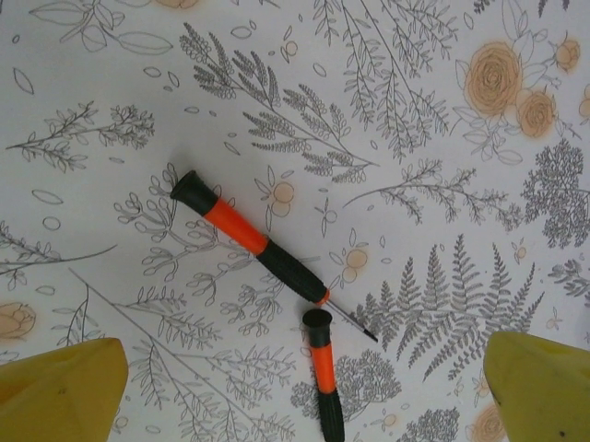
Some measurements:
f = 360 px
Q: i need the depth for point column 165, row 168
(in m) Return JSON.
A: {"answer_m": 0.160}
Q: depth from camera for point column 75, row 23
(in m) Return JSON.
A: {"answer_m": 0.138}
Q: From where the camera sits, does point column 184, row 132 lie nearer than point column 564, row 404? Return JSON.
A: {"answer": false}
Q: Please compute the straight-line distance between point column 75, row 23 and point column 478, row 254. (in m) Return JSON.
A: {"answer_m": 0.244}
Q: Give me the range from the camera to point column 454, row 124. (in m) Return JSON.
A: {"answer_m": 0.203}
Q: From this vantage point, how far off is point column 478, row 254? (in m) Return JSON.
A: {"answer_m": 0.231}
Q: What depth would a depth sensor at the camera report for point column 195, row 64? (in m) Return JSON.
A: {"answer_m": 0.155}
Q: Point column 165, row 168 from point column 564, row 404, distance? (in m) Return JSON.
A: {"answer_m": 0.155}
